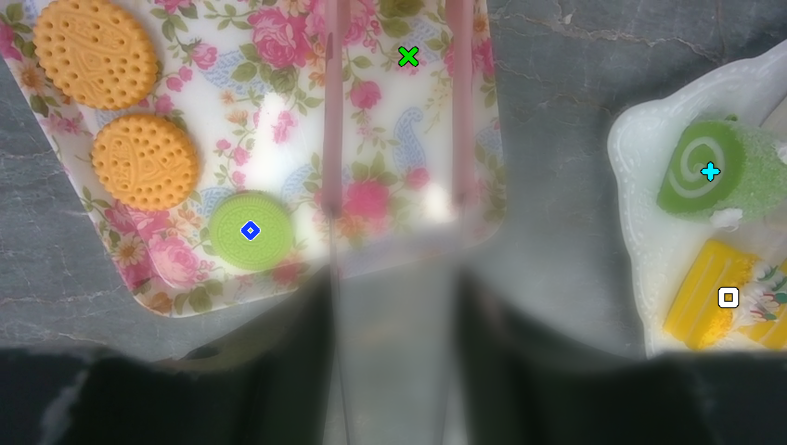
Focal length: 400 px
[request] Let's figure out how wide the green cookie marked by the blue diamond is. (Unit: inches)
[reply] 1.7 inches.
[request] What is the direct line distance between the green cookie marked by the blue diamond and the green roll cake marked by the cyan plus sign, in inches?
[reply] 10.0 inches.
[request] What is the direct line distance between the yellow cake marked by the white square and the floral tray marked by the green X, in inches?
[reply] 9.7 inches.
